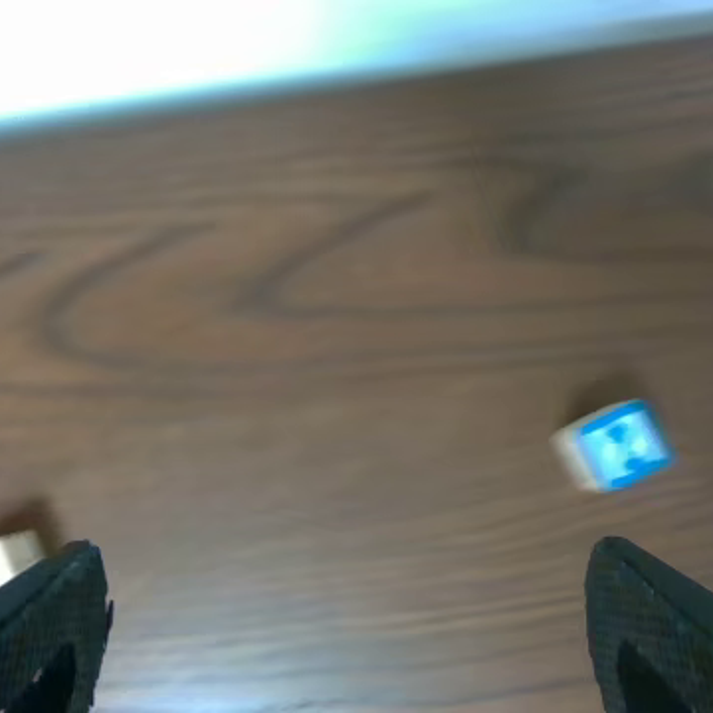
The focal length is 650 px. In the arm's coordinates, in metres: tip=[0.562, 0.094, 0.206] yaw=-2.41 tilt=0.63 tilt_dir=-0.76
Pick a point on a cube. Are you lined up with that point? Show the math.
Cube: at (612, 448)
Where the gripper would land if it went straight down: (365, 516)
Offset right in the image: about 0.107 m
Offset up in the image: about 0.031 m
Image right, in the arm's axes = (cos(yaw), sin(yaw)) = (cos(-2.41), sin(-2.41)) = (-0.744, -0.668)
Image up, in the arm's axes = (-sin(yaw), cos(yaw)) = (0.668, -0.744)
Move = offset right * image right + offset up * image up = 0.107 * (-0.744, -0.668) + 0.031 * (0.668, -0.744) = (-0.059, -0.095) m
Goal = tip + move = (0.562, 0.094) + (-0.059, -0.095) = (0.503, -0.001) m
Distance to move = sqrt((-0.059)^2 + (-0.095)^2) = 0.112 m
Lined up (within 0.02 m)? 0.112 >= 0.02, so no
